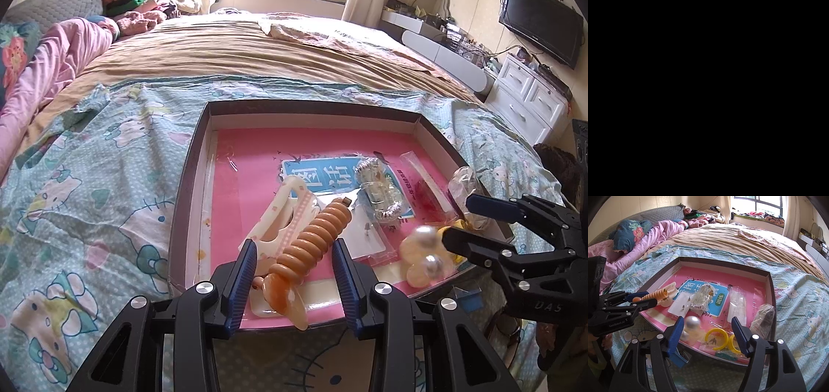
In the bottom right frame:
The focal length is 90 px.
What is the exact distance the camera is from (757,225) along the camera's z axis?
1.653 metres

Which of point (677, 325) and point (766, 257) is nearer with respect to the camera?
point (677, 325)

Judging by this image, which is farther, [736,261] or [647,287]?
[736,261]

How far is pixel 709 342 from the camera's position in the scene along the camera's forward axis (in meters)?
0.139

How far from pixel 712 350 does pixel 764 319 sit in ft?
0.314

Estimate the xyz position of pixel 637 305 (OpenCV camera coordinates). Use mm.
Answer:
(-118, 16, 122)

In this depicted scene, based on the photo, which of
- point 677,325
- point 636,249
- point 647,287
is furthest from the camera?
point 636,249

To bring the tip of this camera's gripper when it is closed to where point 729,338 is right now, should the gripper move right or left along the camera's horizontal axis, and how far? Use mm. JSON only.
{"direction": "right", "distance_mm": 32}

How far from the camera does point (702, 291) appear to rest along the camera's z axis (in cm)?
18.8

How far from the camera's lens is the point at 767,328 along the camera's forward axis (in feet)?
0.368

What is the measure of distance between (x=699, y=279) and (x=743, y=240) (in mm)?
492

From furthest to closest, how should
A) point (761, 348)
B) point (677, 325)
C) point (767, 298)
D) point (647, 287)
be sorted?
point (647, 287) → point (767, 298) → point (677, 325) → point (761, 348)

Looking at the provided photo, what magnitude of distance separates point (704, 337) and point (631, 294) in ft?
0.563

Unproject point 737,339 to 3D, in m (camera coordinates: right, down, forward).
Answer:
(0.032, 0.046, 0.086)

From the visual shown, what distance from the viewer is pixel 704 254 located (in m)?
0.375

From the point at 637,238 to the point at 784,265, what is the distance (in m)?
0.865

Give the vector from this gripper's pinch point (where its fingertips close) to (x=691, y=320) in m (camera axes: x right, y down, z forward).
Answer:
(-0.026, 0.002, 0.011)

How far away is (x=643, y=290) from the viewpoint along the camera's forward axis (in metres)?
0.207

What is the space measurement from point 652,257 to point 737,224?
221.8 cm

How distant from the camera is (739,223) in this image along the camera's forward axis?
5.710 feet

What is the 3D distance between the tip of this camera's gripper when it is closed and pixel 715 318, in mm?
45

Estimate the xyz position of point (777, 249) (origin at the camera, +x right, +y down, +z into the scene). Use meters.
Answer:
(0.438, -0.285, 0.399)

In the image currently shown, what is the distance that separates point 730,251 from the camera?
384 millimetres

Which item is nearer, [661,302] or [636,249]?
[661,302]

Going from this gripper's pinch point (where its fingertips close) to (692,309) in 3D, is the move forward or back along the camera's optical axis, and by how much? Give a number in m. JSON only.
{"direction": "forward", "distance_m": 0.042}

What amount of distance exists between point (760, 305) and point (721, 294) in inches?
3.61

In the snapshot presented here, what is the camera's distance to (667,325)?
166 millimetres
